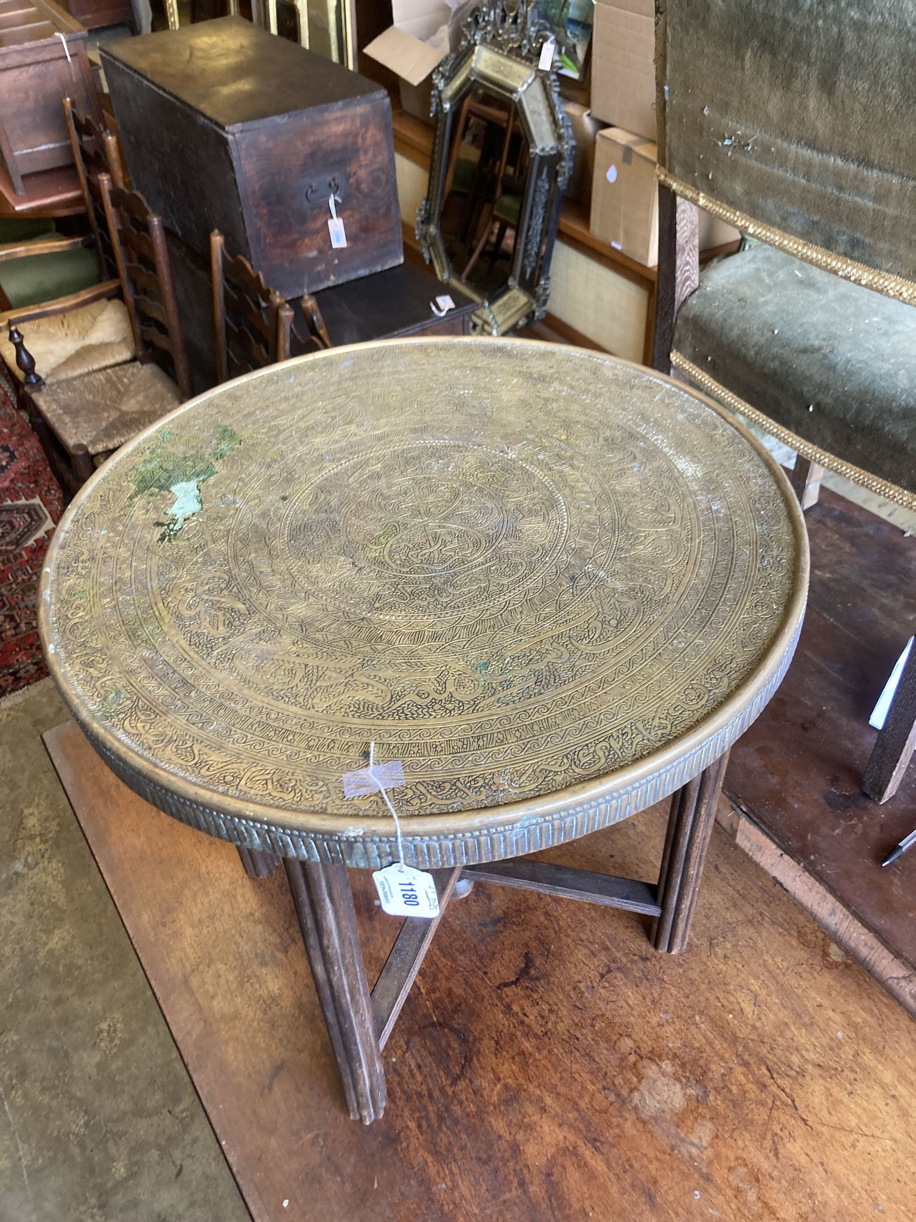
the brass tray rim camera distance	1.01 meters.
